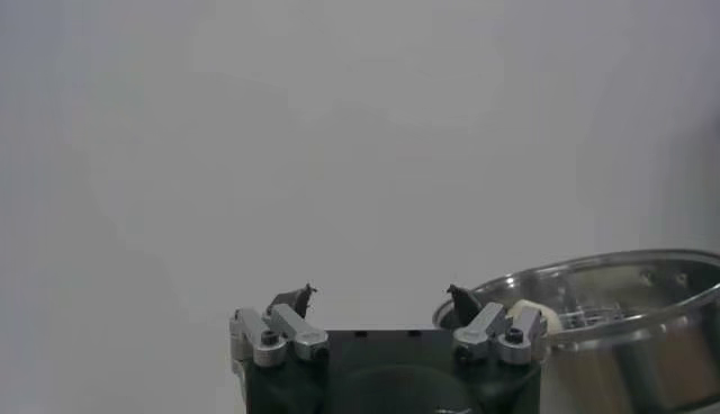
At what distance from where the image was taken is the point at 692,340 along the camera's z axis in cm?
27.3

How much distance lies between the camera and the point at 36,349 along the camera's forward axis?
2.053 feet

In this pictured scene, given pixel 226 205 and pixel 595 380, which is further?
pixel 226 205

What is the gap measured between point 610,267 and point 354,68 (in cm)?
53.2

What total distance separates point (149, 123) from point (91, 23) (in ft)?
0.651

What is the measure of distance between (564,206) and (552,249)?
3.58 inches

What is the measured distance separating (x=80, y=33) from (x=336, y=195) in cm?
52.7

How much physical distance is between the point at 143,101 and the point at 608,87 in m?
0.925

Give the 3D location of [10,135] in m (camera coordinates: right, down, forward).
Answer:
(-0.592, -0.123, 0.618)

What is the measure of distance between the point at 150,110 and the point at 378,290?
52.2 cm

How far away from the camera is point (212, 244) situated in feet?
2.162

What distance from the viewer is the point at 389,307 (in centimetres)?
69.1

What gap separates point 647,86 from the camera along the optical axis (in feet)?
2.617

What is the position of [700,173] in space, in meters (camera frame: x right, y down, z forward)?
(0.736, -0.075, 0.797)

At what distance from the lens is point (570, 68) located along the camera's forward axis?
77.3cm

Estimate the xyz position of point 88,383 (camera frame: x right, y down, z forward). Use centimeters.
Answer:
(-47.5, 30.3, 63.6)

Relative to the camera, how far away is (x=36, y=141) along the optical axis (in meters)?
0.625

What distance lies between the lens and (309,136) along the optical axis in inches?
27.02

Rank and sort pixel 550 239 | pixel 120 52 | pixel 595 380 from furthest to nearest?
1. pixel 550 239
2. pixel 120 52
3. pixel 595 380

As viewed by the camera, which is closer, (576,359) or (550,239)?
(576,359)

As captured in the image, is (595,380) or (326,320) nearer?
(595,380)

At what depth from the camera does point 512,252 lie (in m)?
0.726

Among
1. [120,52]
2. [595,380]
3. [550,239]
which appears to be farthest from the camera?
[550,239]
